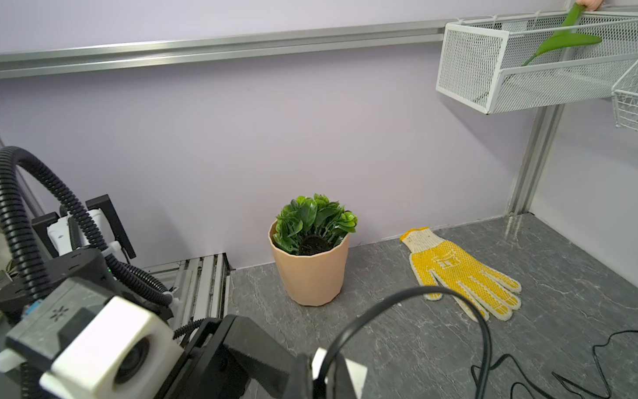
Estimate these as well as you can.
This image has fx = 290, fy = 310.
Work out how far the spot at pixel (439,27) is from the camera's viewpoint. 503 mm
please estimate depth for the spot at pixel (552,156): 663 mm
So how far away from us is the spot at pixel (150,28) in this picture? 431 mm
